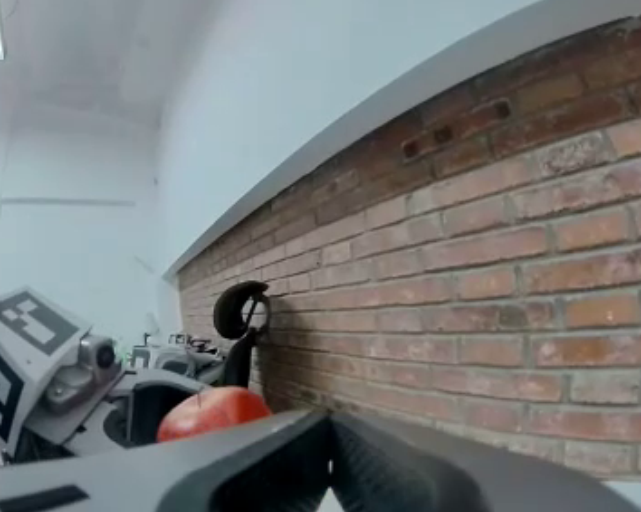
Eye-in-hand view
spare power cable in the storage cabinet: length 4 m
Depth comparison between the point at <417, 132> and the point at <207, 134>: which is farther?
the point at <207, 134>
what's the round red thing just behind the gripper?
It looks like an apple.
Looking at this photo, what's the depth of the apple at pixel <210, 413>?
roughly 14.6 centimeters
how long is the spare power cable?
The spare power cable is 4 m long.
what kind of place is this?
Indoor room with robot equipment
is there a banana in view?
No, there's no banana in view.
